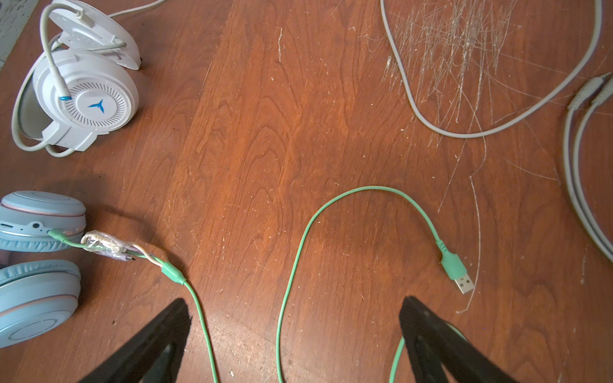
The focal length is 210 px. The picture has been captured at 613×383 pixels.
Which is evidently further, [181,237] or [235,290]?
[181,237]

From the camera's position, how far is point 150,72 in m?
0.341

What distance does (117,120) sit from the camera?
0.972 ft

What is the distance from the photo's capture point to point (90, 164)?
1.064 ft

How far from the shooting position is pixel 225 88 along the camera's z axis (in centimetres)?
29.9

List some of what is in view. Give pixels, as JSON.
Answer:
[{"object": "blue cup", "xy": [36, 219]}, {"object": "green cable", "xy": [298, 252]}]

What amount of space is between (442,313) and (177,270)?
0.268 metres

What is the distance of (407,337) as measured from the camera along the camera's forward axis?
3.62 inches

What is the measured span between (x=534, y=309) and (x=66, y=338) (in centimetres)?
48.6

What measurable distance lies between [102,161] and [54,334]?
8.46 inches

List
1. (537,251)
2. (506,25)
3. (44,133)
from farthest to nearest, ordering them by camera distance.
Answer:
(44,133) > (506,25) > (537,251)

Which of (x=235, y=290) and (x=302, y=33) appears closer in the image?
(x=235, y=290)

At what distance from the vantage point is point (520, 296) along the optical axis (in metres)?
0.175

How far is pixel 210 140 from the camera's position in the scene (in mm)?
283

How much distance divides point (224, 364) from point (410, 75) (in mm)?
347

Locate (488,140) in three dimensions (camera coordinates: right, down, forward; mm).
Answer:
(188, -42, 207)

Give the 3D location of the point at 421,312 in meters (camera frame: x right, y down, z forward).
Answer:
(0.049, 0.046, 0.083)

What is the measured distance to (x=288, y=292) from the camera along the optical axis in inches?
8.53
